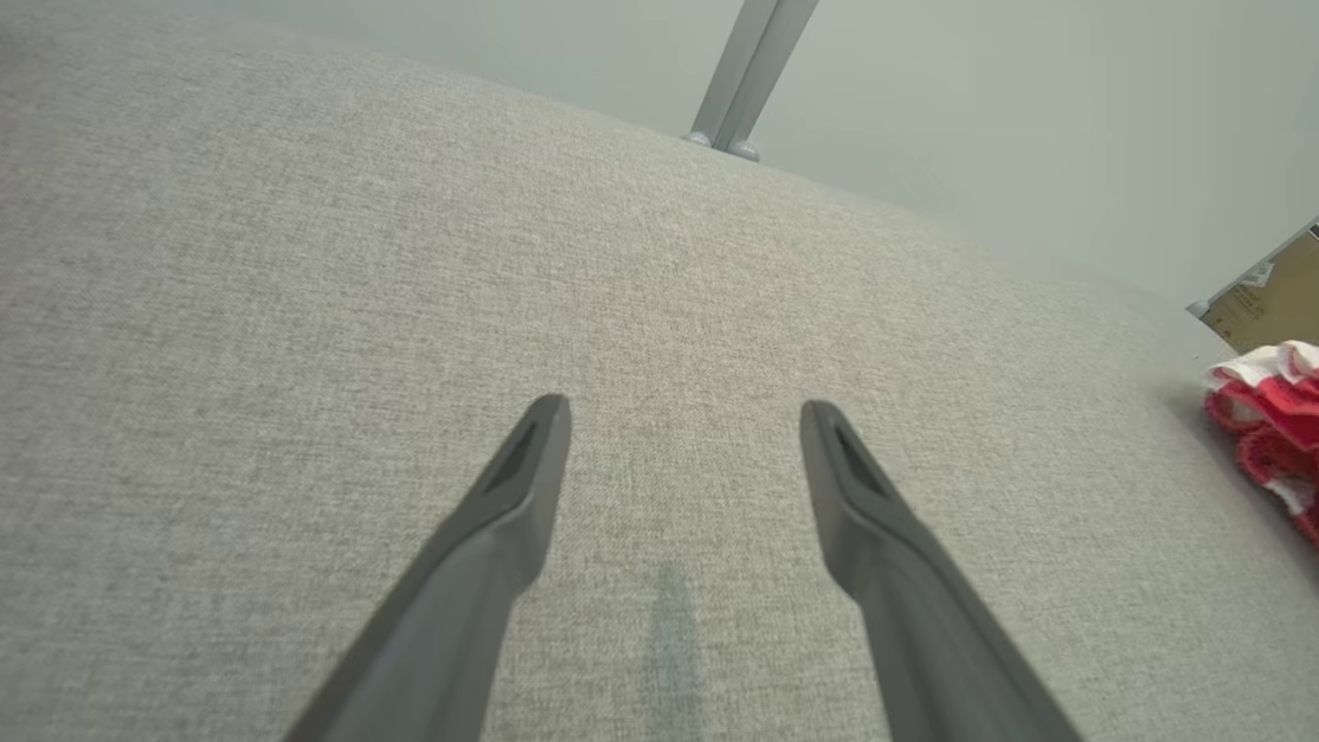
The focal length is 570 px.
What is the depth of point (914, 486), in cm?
18.3
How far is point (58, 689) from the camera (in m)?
0.085
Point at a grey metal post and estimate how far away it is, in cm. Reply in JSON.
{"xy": [750, 63], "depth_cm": 54.7}
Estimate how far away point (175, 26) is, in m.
0.206
